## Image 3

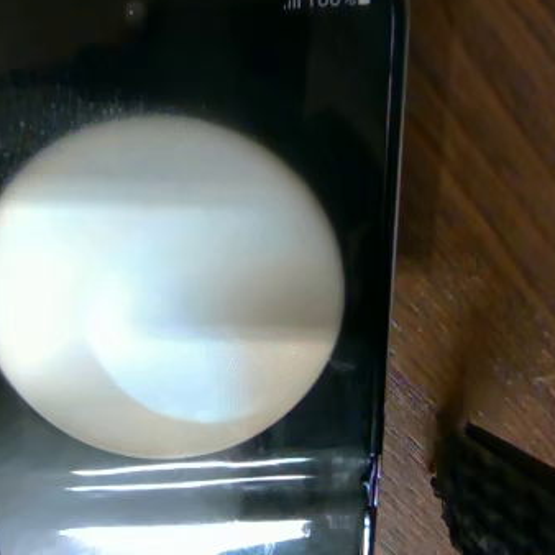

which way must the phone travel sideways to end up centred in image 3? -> right
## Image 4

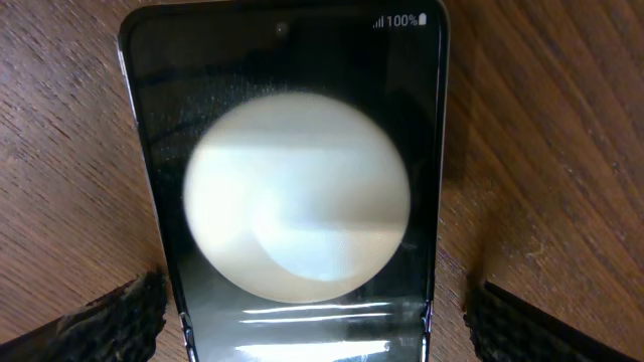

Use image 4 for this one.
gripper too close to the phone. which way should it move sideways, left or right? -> right
